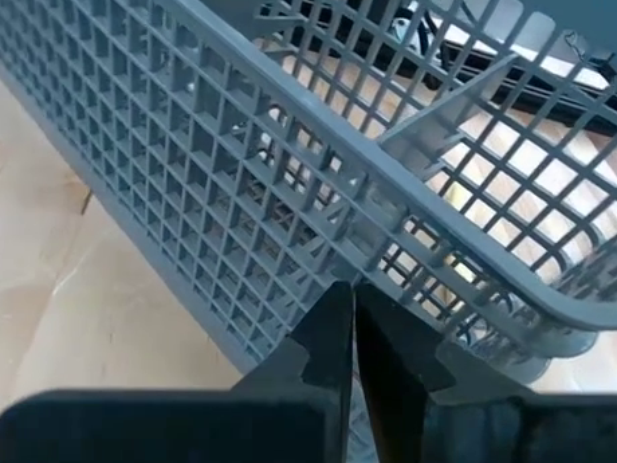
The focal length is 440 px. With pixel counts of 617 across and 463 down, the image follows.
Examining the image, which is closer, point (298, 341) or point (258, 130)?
point (298, 341)

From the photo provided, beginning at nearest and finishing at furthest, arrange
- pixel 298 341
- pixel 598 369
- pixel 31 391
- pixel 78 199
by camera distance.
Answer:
pixel 298 341 < pixel 31 391 < pixel 78 199 < pixel 598 369

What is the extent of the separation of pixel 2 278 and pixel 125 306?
0.163ft

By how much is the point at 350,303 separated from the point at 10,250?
168 millimetres

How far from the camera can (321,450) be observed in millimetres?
35

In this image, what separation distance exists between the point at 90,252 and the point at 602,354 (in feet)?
0.932

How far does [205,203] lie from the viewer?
14.3cm

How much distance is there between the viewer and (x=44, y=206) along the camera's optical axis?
20.7 cm

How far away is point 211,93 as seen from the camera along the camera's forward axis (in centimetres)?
12.2

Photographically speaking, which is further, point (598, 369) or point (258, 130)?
point (598, 369)

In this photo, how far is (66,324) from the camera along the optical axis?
17.5cm

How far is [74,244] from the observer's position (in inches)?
7.81

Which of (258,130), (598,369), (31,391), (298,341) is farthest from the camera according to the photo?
(598,369)

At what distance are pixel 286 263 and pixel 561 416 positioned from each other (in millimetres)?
100

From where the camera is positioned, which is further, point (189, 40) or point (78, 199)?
point (78, 199)

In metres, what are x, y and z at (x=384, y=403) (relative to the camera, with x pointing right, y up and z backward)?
(0.014, -0.031, -0.078)

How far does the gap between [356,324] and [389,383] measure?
1.8cm

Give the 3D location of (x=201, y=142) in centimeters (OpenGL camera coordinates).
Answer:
(-3.3, 2.7, -13.3)

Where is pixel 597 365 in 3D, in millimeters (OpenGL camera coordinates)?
(166, -77, -246)

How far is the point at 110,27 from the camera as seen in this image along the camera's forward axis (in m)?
0.141

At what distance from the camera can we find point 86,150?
20.2 centimetres

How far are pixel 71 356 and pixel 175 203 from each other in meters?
0.073

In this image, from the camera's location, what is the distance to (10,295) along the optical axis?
0.577 ft
